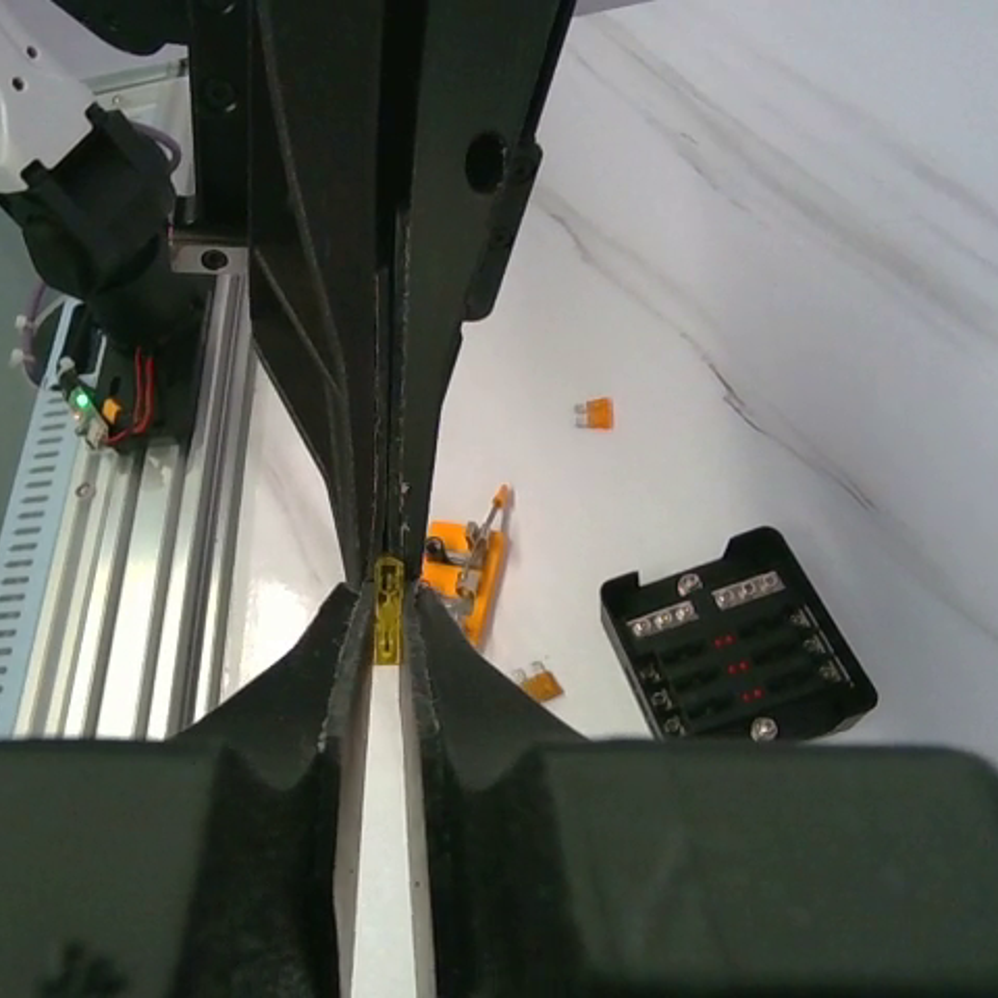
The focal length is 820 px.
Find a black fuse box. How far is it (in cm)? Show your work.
Pixel: (730, 645)
Edges: (636, 695), (825, 609)
Size in pixels = sqrt((825 - 636)**2 + (695 - 609)**2) = 208 px
Physical size ~ 8.8 cm
Distance from the camera = focal length * physical size / size in pixels = 820 * 8.8 / 208 = 34.7 cm
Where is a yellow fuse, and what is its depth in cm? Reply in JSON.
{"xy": [387, 566], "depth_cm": 15.3}
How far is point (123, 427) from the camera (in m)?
0.505
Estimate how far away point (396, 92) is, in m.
0.136
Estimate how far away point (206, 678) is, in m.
0.424
